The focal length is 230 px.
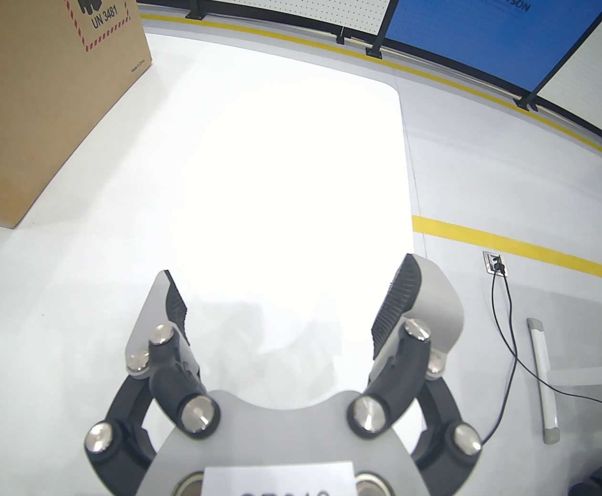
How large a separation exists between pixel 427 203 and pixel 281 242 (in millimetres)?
1178

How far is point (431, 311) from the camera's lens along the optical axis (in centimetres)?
8.0

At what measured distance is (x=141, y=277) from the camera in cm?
19.1

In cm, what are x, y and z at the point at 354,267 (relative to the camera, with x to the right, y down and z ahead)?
(5.1, 2.2, 23.0)

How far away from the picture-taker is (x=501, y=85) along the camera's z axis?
1.953 m

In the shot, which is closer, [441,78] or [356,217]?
[356,217]

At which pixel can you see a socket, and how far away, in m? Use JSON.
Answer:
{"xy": [494, 265], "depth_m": 1.072}

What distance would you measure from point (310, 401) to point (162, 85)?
405 millimetres

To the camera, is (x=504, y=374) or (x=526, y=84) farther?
(x=526, y=84)

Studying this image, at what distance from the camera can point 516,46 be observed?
1.657 meters

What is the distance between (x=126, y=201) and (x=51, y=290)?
0.097 metres

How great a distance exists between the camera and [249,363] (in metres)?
0.178

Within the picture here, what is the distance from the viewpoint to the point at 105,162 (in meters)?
0.231

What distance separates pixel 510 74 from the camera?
6.076ft

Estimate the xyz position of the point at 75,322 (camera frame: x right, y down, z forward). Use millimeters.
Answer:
(-175, 59, 167)

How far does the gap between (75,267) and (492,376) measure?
1.185 meters

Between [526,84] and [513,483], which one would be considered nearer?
[513,483]

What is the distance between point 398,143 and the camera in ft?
1.067
